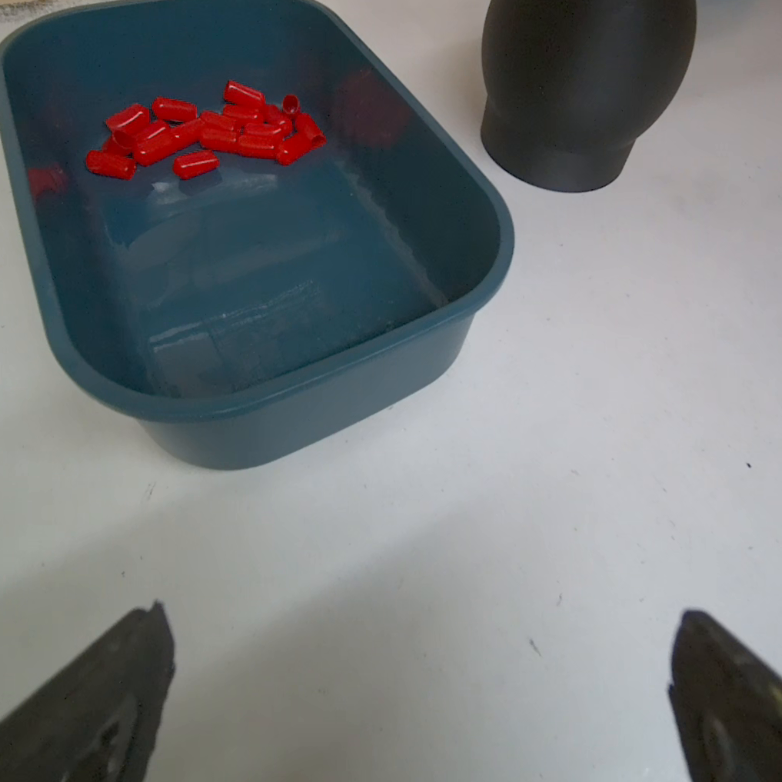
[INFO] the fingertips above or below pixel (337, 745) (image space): Above.
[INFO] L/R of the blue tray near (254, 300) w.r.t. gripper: Left.
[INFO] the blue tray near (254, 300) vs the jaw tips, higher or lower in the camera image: Higher.
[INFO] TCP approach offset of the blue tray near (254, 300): 16.9 centimetres.
